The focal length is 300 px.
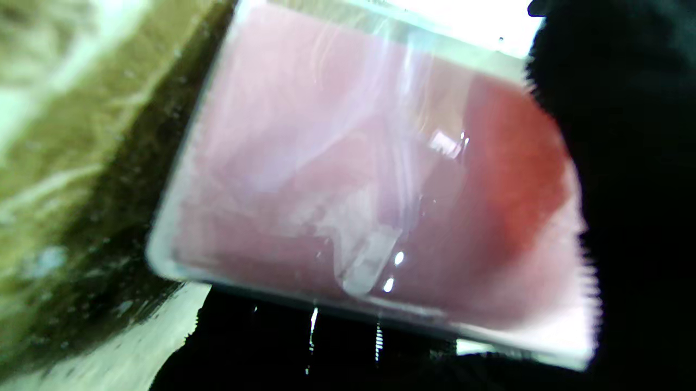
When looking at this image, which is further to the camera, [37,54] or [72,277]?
[72,277]

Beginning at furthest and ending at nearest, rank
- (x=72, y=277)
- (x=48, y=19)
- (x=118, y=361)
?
(x=118, y=361) > (x=72, y=277) > (x=48, y=19)

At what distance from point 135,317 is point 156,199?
45 millimetres

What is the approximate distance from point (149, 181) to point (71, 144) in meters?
0.021

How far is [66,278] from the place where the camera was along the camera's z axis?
0.181ft

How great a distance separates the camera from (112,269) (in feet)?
0.219

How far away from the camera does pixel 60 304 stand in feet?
0.186

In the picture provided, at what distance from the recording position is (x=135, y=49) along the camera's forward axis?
0.047 meters

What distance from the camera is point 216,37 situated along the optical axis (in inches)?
2.51

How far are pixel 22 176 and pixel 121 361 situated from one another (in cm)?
8.3

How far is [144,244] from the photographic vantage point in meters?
0.074

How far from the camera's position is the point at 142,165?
6.0 centimetres

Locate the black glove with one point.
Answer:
(625, 163)

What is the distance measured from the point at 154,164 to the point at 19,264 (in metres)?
0.027

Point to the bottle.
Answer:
(370,179)

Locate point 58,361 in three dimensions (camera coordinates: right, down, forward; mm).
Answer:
(-62, 37, 64)

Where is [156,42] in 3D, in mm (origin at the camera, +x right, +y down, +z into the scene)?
(-31, -26, 50)

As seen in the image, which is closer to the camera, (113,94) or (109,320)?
(113,94)

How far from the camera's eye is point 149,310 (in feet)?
0.312
